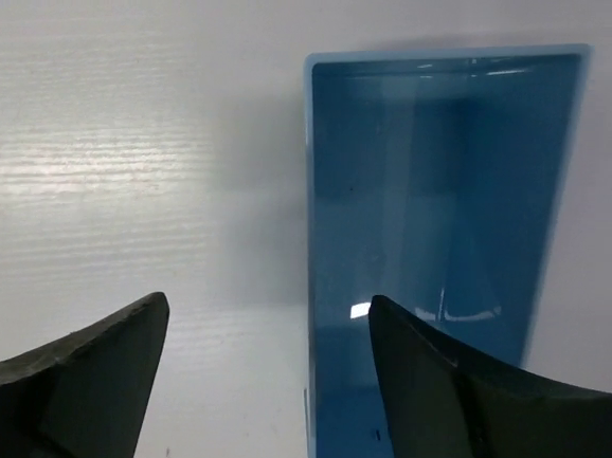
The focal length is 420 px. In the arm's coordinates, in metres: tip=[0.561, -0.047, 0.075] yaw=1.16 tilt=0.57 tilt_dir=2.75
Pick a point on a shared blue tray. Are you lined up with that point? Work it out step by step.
Shared blue tray: pixel (438, 147)
Where the gripper would land: (272, 256)
Error right in the picture: about 0.073 m
Error up in the picture: about 0.052 m
Picture right, in the arm's axes = (cos(yaw), sin(yaw)) = (cos(1.16), sin(1.16)) = (0.399, 0.917)
Picture up, in the arm's axes = (-sin(yaw), cos(yaw)) = (-0.917, 0.399)
Move = error right * picture right + error up * picture up = 0.073 * (0.399, 0.917) + 0.052 * (-0.917, 0.399) = (-0.019, 0.088) m
New position = tip + move = (0.561, -0.047) + (-0.019, 0.088) = (0.542, 0.041) m
Distance to move = sqrt((-0.019)^2 + 0.088^2) = 0.090 m
Lined up (within 0.02 m)? 0.090 >= 0.02, so no
